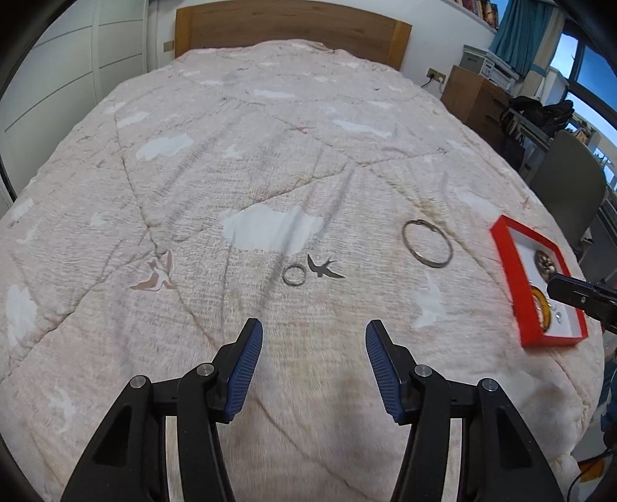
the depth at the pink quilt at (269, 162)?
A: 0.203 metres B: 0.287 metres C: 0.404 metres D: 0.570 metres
B
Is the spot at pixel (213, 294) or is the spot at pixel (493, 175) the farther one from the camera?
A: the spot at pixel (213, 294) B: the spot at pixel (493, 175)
B
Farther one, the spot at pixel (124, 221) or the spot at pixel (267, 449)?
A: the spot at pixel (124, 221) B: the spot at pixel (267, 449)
A
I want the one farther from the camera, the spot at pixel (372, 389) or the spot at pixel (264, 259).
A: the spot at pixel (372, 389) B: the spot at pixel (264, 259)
B
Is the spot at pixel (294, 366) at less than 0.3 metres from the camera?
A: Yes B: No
A
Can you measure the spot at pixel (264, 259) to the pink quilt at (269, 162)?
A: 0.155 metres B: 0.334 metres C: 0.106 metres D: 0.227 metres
A
